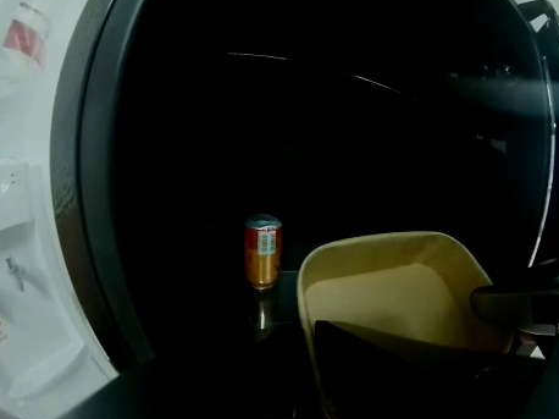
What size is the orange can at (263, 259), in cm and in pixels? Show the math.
Real size ≈ 12.1 cm
Edges: (263, 214), (263, 288)
Size in pixels = 288 - 214 = 74 px
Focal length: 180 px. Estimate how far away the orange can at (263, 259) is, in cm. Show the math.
Depth = focal length · real size / size in pixels = 180 · 12.1 / 74 = 29.4 cm
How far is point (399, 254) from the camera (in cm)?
15.0
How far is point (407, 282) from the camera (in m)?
0.152
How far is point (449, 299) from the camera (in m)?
0.139
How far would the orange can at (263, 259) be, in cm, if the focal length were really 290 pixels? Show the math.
Depth = focal length · real size / size in pixels = 290 · 12.1 / 74 = 47.4 cm
